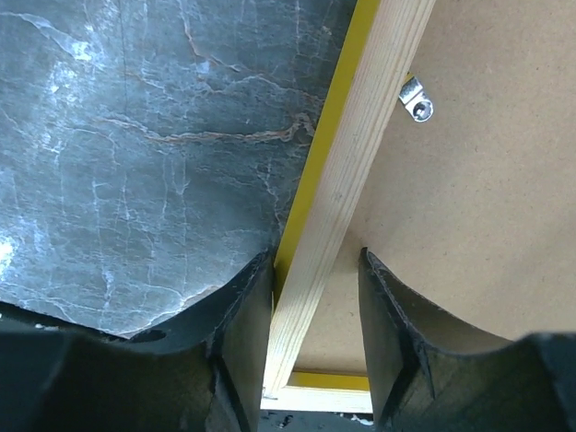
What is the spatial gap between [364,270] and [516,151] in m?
0.077

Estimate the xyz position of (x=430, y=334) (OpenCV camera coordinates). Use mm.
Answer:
(26, 22, 71)

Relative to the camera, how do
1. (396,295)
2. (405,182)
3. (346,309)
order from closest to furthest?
(396,295) → (405,182) → (346,309)

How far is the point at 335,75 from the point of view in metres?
0.121

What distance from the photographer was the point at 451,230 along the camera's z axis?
156 mm

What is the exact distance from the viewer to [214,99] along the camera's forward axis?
0.127 meters

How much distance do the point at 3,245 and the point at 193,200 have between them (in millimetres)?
65

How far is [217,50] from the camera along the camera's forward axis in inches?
4.73

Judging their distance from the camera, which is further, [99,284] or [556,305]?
[556,305]

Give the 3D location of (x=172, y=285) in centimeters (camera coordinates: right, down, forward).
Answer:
(-4.4, 2.7, 15.7)

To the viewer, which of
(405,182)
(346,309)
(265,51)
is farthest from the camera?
(346,309)

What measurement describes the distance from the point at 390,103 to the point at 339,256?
0.211ft

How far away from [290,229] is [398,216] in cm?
4.4

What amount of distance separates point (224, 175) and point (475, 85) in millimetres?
90

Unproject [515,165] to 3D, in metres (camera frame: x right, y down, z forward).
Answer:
(0.087, -0.019, 0.145)

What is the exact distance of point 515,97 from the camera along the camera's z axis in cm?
13.3

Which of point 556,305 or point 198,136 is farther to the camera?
point 556,305

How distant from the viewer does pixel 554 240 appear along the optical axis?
0.166 metres

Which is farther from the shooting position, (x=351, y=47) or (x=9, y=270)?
(x=9, y=270)

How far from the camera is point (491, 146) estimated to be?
14.0cm

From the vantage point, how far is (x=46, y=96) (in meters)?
0.121

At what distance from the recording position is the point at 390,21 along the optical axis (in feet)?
0.340

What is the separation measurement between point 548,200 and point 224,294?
0.448ft
